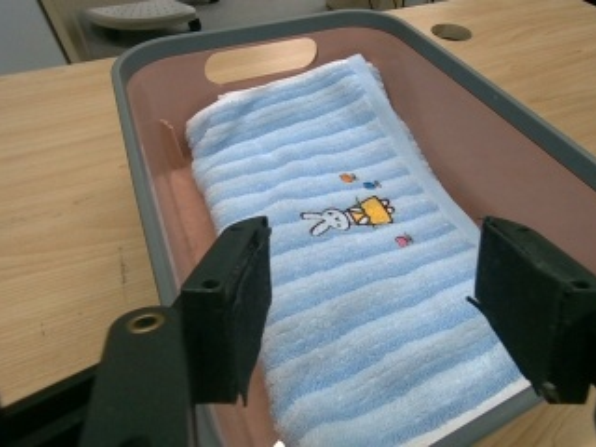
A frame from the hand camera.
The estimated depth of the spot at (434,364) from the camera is 18.2cm.
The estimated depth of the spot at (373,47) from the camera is 30.0cm.
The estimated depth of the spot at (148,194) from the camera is 16.9cm.
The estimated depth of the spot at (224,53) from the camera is 27.6cm.
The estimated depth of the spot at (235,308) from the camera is 7.4cm.
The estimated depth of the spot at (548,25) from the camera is 48.4cm.
